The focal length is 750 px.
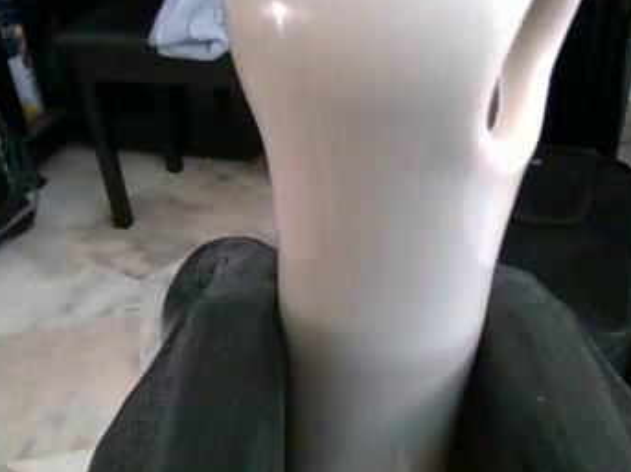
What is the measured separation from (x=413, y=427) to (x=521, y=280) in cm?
2.0

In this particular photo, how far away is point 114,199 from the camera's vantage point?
1402 mm

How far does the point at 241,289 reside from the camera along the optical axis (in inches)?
2.96

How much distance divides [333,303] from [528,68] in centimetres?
2.6

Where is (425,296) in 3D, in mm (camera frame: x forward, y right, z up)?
(66, 10, -5)

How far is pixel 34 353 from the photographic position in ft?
3.849

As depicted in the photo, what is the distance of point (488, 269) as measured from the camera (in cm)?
6.9

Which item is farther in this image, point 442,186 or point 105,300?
point 105,300

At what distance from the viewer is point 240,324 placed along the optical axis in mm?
71

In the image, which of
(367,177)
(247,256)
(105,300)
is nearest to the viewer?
(367,177)

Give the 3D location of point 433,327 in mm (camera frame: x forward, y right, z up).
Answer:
(68, 11, -8)

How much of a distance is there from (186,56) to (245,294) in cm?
114.3

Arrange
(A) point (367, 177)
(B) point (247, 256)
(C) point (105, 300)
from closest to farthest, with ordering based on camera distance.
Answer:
(A) point (367, 177) → (B) point (247, 256) → (C) point (105, 300)

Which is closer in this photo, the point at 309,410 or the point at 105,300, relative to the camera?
the point at 309,410

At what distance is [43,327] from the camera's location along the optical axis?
1220 millimetres

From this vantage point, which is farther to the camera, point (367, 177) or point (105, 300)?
point (105, 300)

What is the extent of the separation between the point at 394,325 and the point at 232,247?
3.4 centimetres

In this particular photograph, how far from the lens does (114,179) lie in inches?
54.59

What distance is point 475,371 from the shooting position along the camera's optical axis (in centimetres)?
7.3

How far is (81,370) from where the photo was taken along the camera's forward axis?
1137 millimetres

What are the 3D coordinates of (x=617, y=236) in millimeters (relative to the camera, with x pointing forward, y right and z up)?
(999, 403, 0)
